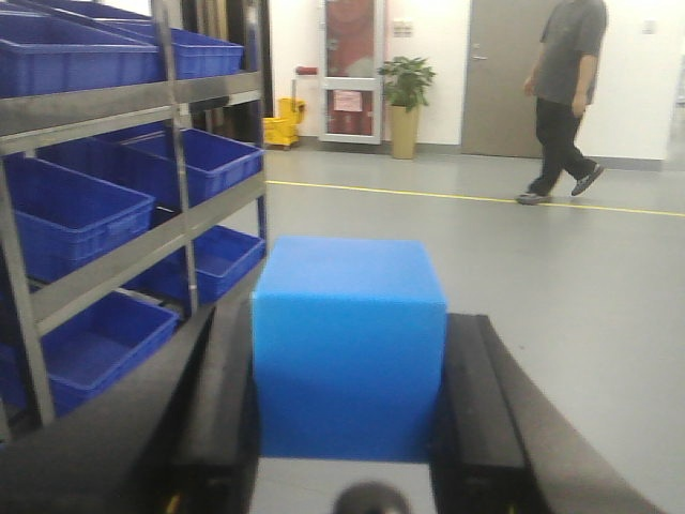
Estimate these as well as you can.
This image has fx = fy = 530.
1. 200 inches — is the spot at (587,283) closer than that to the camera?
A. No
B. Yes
B
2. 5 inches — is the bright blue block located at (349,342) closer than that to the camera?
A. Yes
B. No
A
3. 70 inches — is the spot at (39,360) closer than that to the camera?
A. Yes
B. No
A
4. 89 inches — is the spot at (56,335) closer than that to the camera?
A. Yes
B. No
A
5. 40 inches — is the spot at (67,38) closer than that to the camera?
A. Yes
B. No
B
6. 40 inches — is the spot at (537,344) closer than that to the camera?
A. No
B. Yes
A
